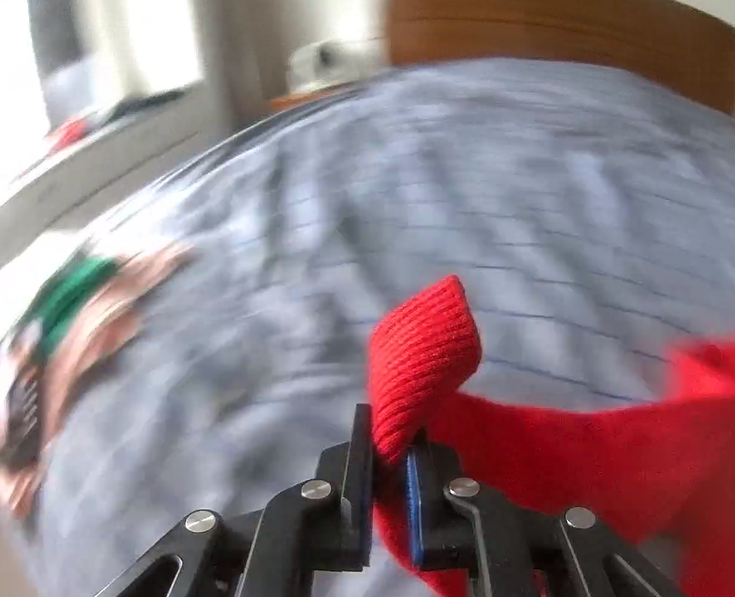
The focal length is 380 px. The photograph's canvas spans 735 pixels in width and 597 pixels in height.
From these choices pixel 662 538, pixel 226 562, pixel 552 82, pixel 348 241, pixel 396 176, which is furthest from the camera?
pixel 552 82

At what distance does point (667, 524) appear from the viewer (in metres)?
0.135

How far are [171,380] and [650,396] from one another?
0.380 m

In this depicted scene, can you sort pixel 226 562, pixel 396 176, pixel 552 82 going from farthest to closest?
pixel 552 82 → pixel 396 176 → pixel 226 562

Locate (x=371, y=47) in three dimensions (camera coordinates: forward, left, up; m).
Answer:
(1.595, -0.008, 1.272)

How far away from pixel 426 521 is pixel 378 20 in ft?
6.514

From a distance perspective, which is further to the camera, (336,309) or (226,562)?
(336,309)

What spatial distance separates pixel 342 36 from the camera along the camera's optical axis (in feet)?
5.659

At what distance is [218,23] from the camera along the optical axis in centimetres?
152.6

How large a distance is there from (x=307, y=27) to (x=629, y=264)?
2201mm

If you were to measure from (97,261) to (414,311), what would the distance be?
423mm

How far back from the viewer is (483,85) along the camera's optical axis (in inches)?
43.49

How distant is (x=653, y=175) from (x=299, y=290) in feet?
2.322

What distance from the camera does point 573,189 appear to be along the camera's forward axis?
1.583 feet

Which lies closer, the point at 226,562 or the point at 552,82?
the point at 226,562

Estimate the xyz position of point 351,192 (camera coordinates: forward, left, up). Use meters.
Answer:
(0.497, 0.022, 0.144)

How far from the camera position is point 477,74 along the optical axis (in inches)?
46.10

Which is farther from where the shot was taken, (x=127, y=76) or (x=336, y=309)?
(x=127, y=76)

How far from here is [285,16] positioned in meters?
1.751

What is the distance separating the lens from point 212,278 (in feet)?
1.237

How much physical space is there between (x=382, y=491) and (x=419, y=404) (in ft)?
0.082

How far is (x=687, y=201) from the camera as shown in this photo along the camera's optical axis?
47.0 centimetres

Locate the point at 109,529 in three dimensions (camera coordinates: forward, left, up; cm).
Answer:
(17.3, 17.9, -15.3)
